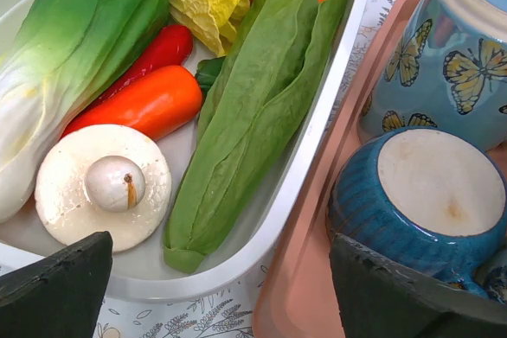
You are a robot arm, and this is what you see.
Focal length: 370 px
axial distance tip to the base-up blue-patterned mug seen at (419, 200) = 2.8 cm
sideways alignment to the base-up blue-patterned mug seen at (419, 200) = 9.4 cm right
